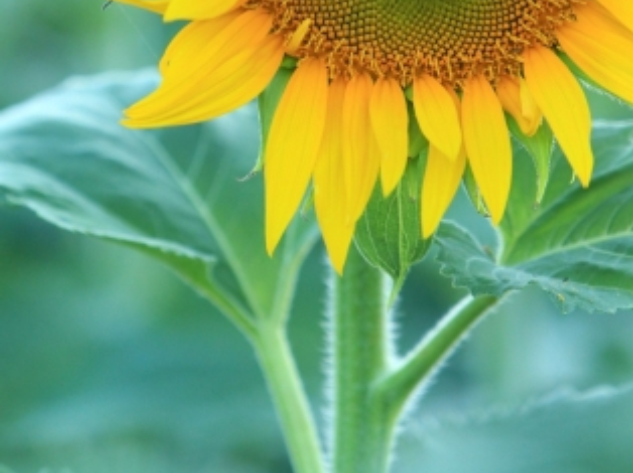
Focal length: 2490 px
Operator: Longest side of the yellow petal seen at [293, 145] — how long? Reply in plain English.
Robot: Roughly 5.1 cm at its longest.
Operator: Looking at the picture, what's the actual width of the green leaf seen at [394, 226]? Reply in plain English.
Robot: That'd be about 1.8 cm.
